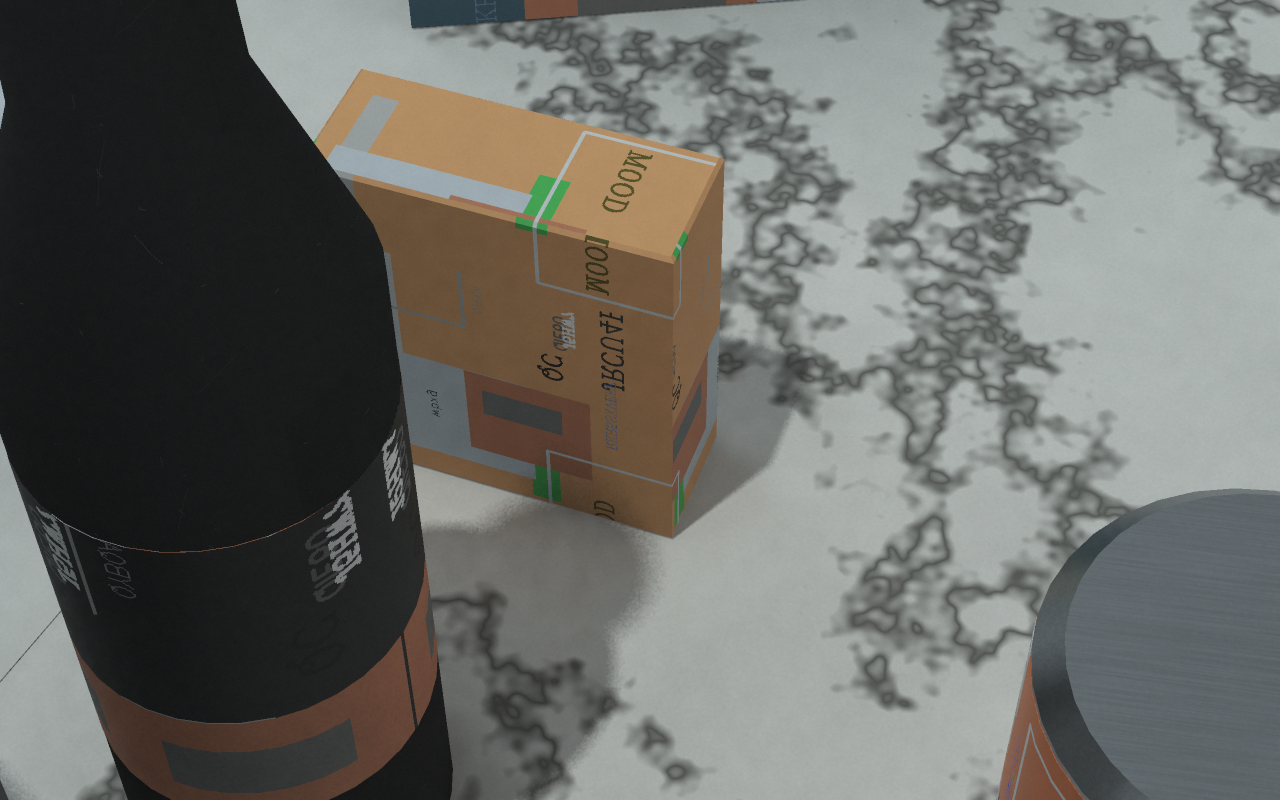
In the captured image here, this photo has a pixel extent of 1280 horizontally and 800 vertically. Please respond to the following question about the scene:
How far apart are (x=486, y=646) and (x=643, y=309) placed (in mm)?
80

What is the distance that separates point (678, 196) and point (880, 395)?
0.10 metres

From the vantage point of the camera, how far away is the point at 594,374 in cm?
44.2

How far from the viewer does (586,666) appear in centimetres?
45.4

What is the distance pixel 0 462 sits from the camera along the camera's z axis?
1.599ft

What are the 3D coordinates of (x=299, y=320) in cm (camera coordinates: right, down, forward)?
(-4.6, -1.1, 31.3)

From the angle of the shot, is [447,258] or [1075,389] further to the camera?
[1075,389]

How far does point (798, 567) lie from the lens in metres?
0.47

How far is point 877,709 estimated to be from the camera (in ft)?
1.47

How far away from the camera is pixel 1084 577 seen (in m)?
0.32

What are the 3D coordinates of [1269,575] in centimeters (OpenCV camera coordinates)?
(8.7, 2.4, 31.8)

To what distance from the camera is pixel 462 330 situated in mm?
446

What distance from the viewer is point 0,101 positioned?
1.477 ft

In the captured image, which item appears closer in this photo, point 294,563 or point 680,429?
point 294,563

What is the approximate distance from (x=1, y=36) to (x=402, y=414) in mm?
94

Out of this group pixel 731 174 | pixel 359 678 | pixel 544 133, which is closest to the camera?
pixel 359 678

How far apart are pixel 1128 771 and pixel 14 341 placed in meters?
0.16
